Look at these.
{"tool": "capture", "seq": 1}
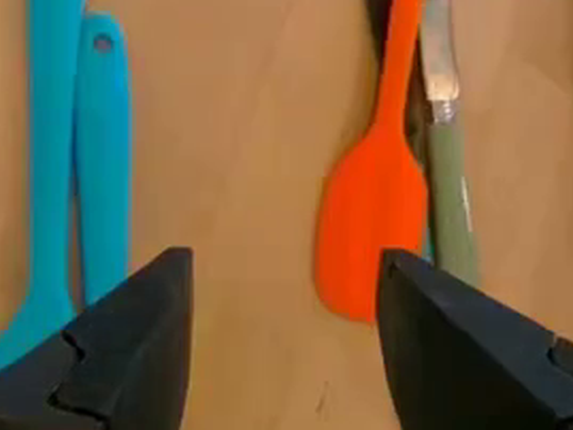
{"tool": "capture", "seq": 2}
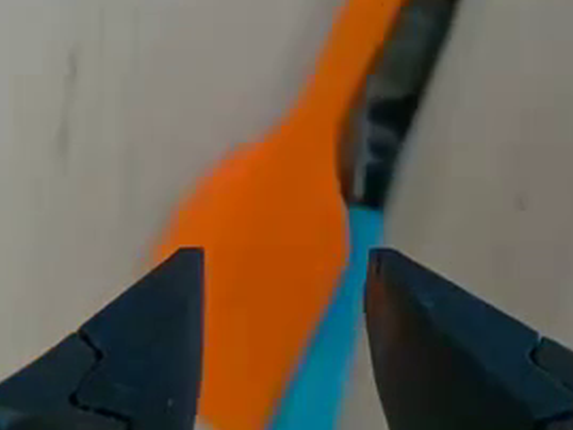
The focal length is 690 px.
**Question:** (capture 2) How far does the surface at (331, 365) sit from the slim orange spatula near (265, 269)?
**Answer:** They're about 25 millimeters apart.

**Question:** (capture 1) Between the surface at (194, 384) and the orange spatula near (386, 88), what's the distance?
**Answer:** Roughly 126 millimeters in a straight line.

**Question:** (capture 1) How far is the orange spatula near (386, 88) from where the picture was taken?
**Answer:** I'd estimate 258 millimeters.

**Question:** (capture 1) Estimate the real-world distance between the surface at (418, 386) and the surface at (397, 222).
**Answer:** 163 millimeters

